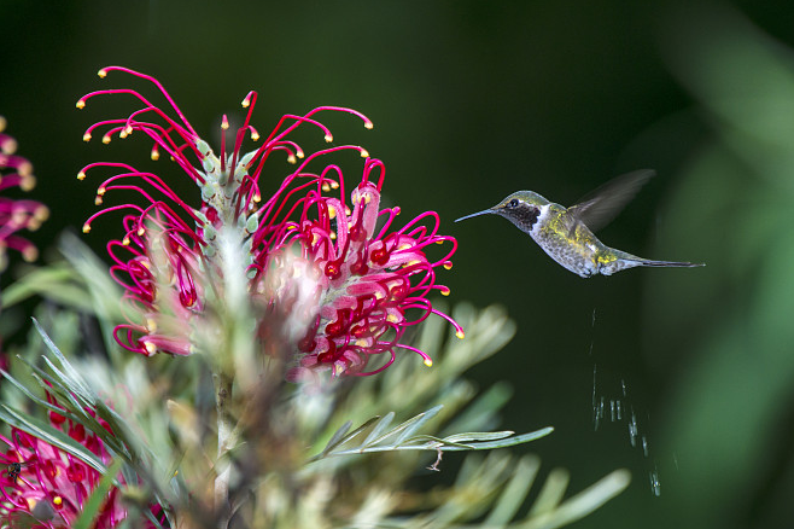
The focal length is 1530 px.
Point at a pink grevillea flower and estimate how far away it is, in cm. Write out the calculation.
Location: (266, 244)
Edges: (81, 172), (461, 331)
Size in the image = √((461 − 81)² + (331 − 172)²) = 412 px
Physical size ≈ 15.6 cm
Depth = focal length × physical size ÷ size in the image = 1530 × 15.6 ÷ 412 = 57.9 cm
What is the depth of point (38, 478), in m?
0.571
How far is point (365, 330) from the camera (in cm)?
59.0
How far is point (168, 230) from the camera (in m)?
0.587
